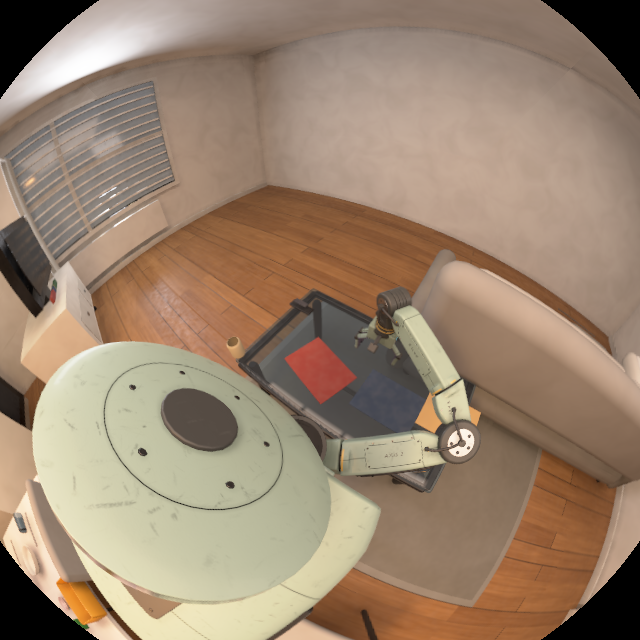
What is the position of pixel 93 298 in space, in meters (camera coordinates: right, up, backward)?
(-3.044, 0.289, -2.093)

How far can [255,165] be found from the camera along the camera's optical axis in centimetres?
355.2

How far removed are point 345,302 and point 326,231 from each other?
1.19 meters

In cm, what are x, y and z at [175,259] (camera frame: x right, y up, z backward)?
(-177.2, 74.2, -243.4)

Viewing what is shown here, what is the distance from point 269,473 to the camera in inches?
5.36

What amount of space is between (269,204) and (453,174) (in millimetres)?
2648

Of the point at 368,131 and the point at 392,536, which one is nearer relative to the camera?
the point at 392,536

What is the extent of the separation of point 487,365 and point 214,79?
14.991 ft

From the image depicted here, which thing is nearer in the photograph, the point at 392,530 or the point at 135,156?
the point at 392,530

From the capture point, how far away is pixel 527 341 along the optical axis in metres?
0.62

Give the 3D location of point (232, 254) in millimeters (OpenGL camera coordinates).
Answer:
(-965, 722, -2394)

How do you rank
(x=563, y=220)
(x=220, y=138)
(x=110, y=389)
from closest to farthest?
(x=110, y=389) < (x=563, y=220) < (x=220, y=138)

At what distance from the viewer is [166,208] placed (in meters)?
2.69

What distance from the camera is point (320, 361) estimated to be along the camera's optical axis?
1.05m

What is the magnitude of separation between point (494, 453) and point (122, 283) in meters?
4.04

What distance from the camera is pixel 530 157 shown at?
1304 millimetres

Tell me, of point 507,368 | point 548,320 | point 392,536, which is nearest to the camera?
point 548,320

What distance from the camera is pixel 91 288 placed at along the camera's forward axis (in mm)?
2128

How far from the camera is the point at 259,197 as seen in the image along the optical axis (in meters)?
3.54

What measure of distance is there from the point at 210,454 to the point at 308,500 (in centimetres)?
7.6

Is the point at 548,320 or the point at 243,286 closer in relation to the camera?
the point at 548,320

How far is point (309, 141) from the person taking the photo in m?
2.87

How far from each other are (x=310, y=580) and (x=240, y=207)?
13.058ft
